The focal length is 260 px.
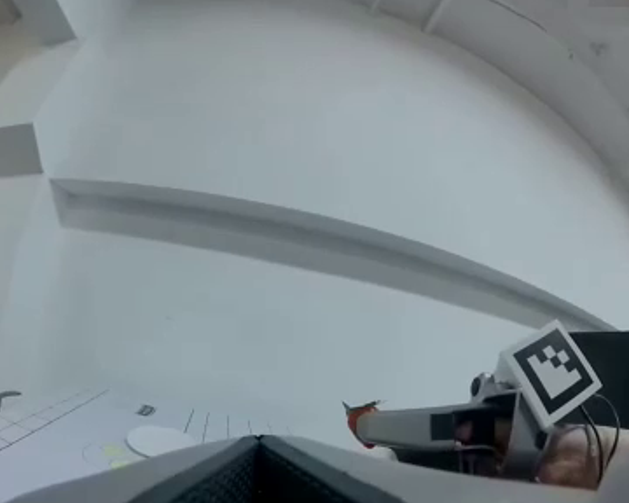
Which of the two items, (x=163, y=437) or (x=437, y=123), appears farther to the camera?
(x=437, y=123)

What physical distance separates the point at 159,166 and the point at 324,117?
65.9 centimetres

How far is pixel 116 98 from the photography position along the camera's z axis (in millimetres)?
893

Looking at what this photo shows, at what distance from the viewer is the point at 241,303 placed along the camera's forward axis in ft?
3.04

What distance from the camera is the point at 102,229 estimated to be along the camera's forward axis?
0.87 metres

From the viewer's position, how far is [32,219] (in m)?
0.66

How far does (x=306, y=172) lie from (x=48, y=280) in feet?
3.66

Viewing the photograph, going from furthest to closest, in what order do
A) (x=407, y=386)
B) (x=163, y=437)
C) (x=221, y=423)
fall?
1. (x=407, y=386)
2. (x=221, y=423)
3. (x=163, y=437)

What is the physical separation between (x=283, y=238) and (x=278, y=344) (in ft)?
1.36

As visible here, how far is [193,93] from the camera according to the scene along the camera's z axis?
0.97m

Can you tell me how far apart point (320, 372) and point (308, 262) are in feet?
1.41

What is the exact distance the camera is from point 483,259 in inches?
42.58

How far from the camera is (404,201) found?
104.2 centimetres

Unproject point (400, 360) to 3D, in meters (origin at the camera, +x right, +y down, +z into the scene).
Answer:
(0.372, 0.436, 1.026)

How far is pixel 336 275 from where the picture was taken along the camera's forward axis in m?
1.05

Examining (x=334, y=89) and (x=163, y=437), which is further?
(x=334, y=89)

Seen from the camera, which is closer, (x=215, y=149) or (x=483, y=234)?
(x=215, y=149)

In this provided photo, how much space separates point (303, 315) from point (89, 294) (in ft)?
2.77

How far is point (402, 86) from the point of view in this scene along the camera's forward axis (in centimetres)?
126.0

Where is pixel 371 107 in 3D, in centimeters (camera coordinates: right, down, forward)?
(25.9, -63.6, 115.3)

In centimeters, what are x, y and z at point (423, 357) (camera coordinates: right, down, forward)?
(48.4, 43.3, 105.8)

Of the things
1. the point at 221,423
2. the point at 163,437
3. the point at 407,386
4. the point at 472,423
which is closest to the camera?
the point at 472,423

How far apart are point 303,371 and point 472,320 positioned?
857 mm
